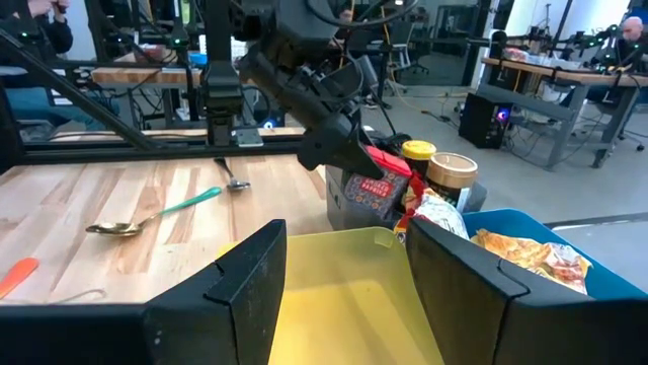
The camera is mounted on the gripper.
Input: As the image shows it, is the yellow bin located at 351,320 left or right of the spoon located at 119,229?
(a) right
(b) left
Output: (a)
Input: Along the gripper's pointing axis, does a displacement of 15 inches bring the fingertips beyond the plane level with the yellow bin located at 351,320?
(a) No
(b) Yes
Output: (b)
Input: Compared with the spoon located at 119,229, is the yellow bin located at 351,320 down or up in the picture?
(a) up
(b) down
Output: (b)
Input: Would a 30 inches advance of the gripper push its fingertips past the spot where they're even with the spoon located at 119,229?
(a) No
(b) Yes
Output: (b)
